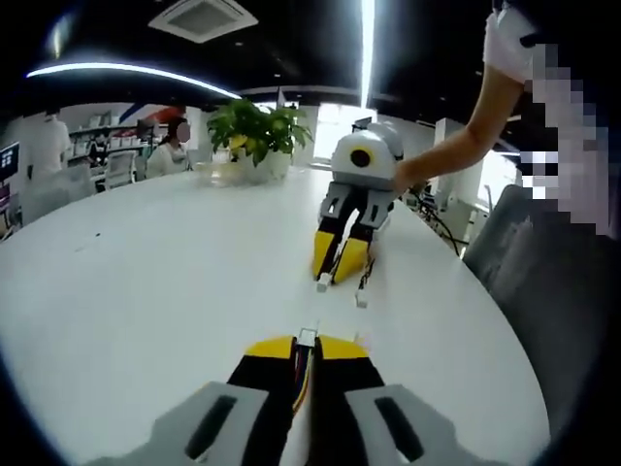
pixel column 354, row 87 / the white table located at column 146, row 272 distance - 500.7 cm
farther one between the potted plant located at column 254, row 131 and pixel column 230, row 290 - The potted plant located at column 254, row 131
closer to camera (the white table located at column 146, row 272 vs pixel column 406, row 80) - The white table located at column 146, row 272
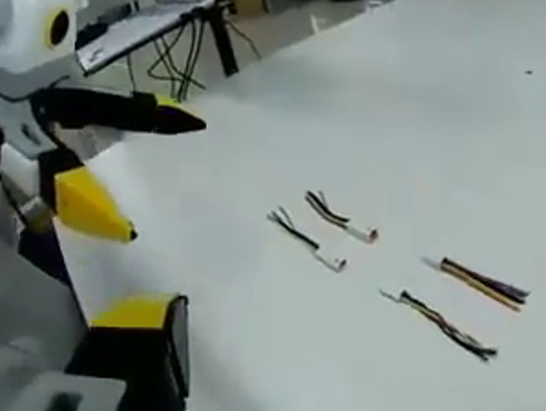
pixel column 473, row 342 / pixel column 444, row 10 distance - 81.0 cm
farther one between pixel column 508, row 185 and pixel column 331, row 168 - Pixel column 331, row 168
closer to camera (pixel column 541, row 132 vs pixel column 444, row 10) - Pixel column 541, row 132
